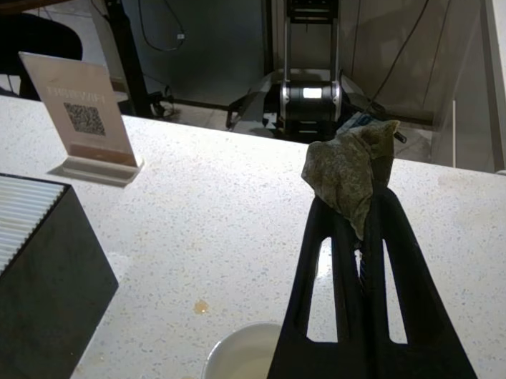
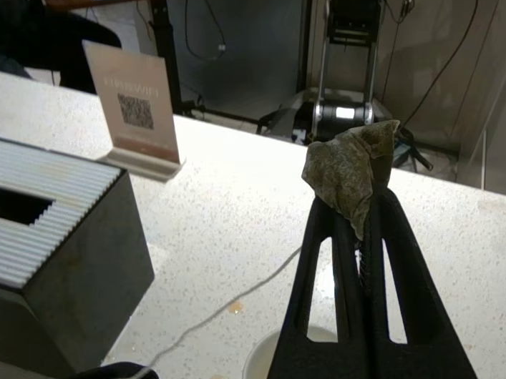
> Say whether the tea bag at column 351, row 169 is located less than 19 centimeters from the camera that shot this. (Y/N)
Y.
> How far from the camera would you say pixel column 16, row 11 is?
123.4 centimeters.
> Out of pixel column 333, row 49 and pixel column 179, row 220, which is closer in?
Pixel column 179, row 220.
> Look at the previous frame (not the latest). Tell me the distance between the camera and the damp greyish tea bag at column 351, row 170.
12.7 centimeters.
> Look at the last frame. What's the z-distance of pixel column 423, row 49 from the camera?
148.4 centimeters.
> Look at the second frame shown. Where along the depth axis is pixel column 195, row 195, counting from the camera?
60.0 centimeters.
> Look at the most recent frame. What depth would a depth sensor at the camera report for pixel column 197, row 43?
173.0 centimeters.
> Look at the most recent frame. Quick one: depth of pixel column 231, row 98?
186.8 centimeters.
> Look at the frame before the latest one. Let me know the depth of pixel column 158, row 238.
55.6 centimeters.
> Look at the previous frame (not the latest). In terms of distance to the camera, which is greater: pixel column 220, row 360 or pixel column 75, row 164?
Pixel column 75, row 164.
